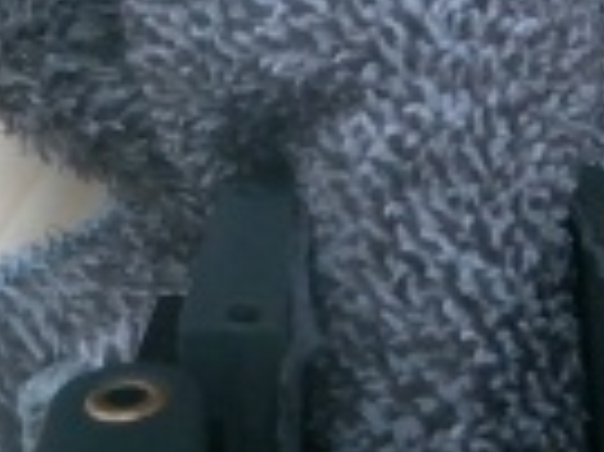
Prompt: The surface at (346, 109) — depth? Answer in inches. Round it. Tell me briefly.
Response: Approximately 3 in.

Prompt: i need the depth for the surface at (100, 15)
Answer in inches. Round it. Answer in a sentence.
Response: It's 3 in away.

Prompt: how much further back is the surface at (100, 284) compared to the surface at (181, 382)
Answer in inches. Round it. Tell me briefly.
Response: Something like 1 in.

Prompt: Tell me how far into the scene the surface at (360, 252) sits, measured from the camera. Answer in inches. Round it. Tell me briefly.
Response: About 3 in.

Prompt: depth of the surface at (64, 324)
Answer in inches. Round it. Answer in a sentence.
Response: It's roughly 4 in from the lens.

Prompt: What is the depth value of the surface at (64, 257)? Answer in inches. Round it. Tell me briefly.
Response: About 4 in from the camera.

Prompt: Estimate the real-world distance between the surface at (346, 109) and the surface at (181, 382). Answer in inches. Round it. Tell me briefly.
Response: Roughly 1 in in a straight line.

